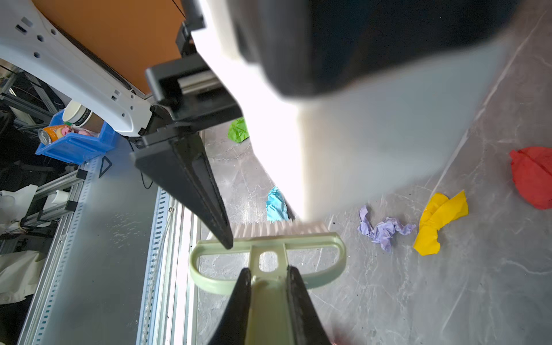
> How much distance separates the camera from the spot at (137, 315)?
388 mm.
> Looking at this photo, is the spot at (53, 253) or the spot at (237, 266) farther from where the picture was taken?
The spot at (53, 253).
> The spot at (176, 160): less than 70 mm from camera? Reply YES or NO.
NO.
